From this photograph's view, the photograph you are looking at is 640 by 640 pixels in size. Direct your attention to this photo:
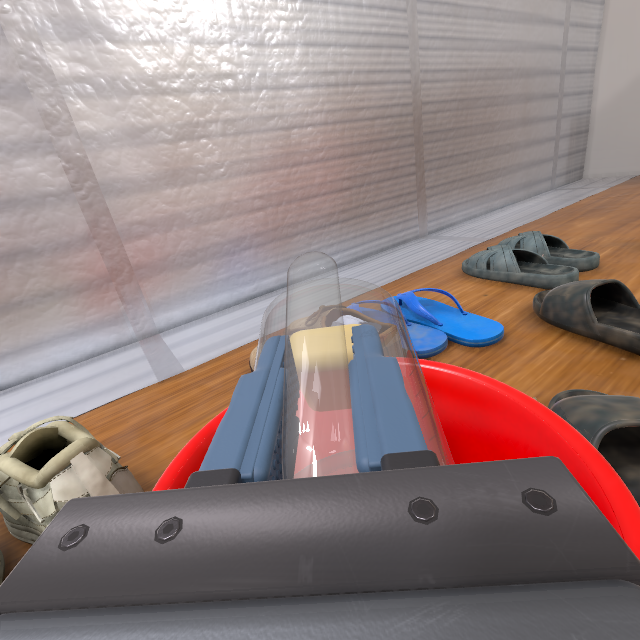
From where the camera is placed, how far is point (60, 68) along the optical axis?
0.627 m

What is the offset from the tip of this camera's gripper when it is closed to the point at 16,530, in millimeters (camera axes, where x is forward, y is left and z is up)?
(196, 313, -199)

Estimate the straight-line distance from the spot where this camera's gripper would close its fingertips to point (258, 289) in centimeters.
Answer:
82.4

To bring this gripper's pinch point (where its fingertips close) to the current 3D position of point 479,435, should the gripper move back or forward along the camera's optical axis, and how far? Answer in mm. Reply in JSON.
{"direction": "forward", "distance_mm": 129}

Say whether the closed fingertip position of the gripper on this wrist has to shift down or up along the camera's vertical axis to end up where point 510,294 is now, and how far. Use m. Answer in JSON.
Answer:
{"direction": "up", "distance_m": 0.069}

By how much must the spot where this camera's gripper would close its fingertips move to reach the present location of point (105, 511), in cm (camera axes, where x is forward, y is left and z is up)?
(-8.8, 4.3, -1.9)

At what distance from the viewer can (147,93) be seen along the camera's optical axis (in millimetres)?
707

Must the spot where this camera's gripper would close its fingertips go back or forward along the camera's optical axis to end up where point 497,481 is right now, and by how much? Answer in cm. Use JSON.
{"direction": "back", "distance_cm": 9.5}

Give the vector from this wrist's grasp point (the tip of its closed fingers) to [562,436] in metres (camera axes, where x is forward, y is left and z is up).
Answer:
(0.061, -0.150, -0.056)

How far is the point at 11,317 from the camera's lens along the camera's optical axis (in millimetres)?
671

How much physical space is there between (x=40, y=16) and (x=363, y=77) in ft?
2.441

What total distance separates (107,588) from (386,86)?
4.118 ft

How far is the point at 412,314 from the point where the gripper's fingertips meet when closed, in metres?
0.537

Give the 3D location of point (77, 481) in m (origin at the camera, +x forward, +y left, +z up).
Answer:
(0.281, 0.201, -0.134)

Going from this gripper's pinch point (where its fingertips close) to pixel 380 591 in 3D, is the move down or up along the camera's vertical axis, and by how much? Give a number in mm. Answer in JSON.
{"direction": "down", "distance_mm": 20}

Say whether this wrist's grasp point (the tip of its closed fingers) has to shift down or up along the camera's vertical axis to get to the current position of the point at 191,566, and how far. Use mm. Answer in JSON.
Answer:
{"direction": "down", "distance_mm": 21}

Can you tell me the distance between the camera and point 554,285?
2.208 feet

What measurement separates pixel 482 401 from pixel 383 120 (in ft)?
3.415

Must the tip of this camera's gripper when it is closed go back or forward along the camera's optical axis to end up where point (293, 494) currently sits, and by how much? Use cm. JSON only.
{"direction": "back", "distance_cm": 9.1}

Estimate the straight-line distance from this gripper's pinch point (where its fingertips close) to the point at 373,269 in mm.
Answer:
895
